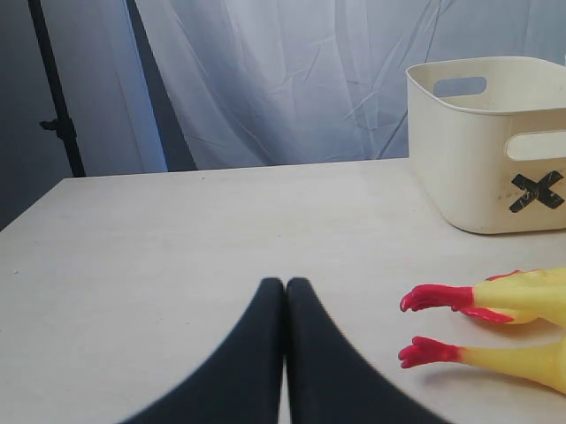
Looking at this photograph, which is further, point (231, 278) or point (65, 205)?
point (65, 205)

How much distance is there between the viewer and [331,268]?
0.469 metres

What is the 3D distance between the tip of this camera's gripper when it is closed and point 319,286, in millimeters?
335

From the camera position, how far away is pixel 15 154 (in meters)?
1.014

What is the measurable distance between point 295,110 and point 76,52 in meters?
0.494

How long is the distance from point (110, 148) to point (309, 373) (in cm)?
110.6

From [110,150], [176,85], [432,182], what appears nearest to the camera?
[432,182]

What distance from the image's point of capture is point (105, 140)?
106.3 cm

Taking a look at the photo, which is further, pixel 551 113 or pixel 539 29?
pixel 539 29

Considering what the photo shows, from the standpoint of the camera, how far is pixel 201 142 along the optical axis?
1002 mm

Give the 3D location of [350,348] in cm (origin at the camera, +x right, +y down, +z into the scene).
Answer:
(1.3, 3.0, 8.3)

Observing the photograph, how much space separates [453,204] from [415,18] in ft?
1.251

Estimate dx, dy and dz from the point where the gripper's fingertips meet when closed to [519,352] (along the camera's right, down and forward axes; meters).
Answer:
(0.172, 0.085, 0.203)

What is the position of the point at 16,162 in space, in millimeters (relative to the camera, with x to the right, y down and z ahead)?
(-619, -70, 1025)

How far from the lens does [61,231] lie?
59.8 cm

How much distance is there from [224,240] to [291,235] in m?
0.083

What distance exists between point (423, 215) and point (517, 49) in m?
0.404

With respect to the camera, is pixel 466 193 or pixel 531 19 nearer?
pixel 466 193

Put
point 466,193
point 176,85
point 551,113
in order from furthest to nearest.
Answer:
point 176,85 > point 466,193 > point 551,113

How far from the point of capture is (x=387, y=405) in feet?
0.207

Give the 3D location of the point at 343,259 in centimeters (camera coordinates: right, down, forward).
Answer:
(6.8, 7.4, 48.3)

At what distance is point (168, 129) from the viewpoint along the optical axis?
1.030 m

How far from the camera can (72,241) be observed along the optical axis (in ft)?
1.883

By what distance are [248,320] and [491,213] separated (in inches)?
17.98

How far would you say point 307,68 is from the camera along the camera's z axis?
2.678ft

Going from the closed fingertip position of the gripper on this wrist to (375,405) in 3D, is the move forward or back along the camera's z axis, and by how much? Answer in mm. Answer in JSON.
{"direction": "back", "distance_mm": 57}

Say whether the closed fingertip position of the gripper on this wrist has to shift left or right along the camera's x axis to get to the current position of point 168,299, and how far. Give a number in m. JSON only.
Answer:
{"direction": "left", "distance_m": 0.119}
